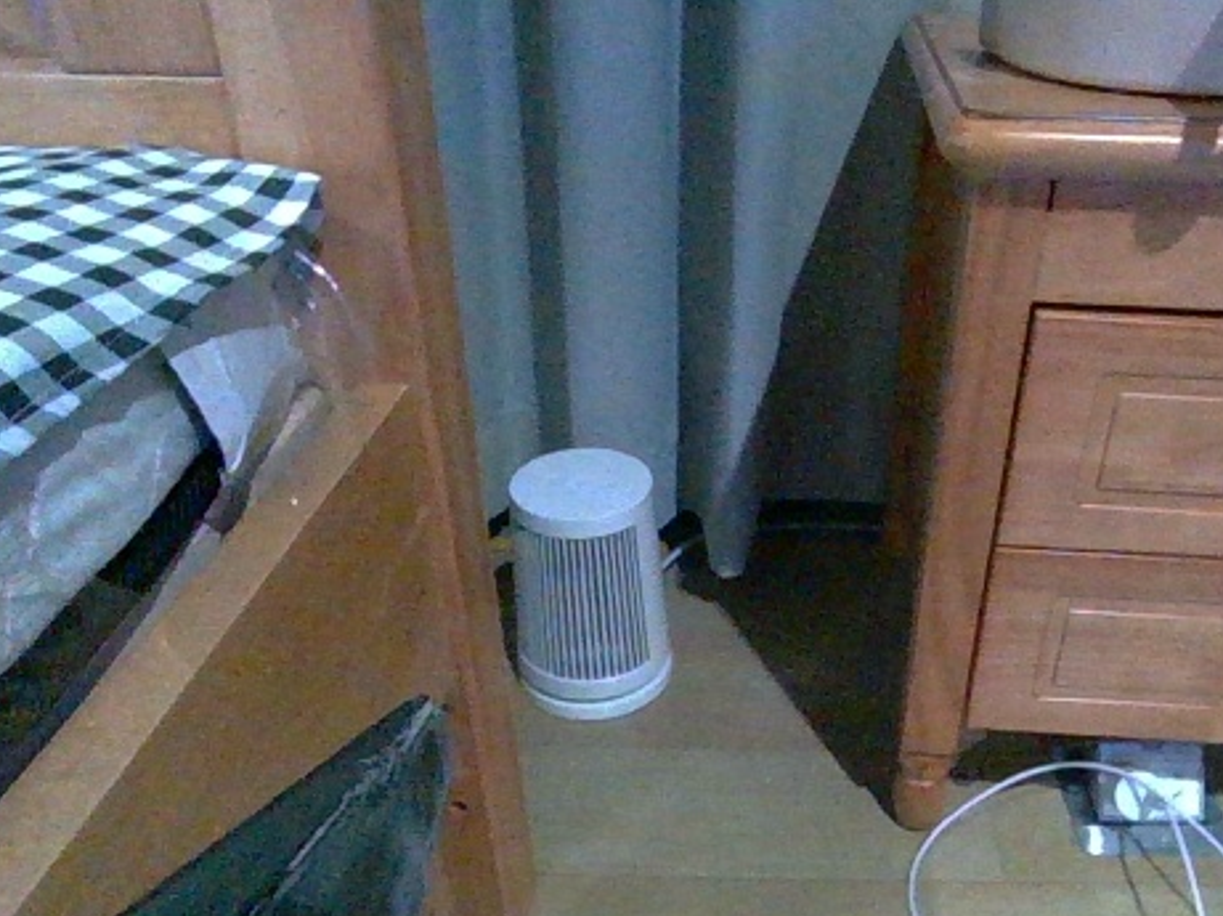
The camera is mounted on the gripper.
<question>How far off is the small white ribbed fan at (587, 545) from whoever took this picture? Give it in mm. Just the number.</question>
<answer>793</answer>
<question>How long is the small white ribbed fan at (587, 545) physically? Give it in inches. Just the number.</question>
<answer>9</answer>
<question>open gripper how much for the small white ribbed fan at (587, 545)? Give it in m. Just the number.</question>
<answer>0.11</answer>
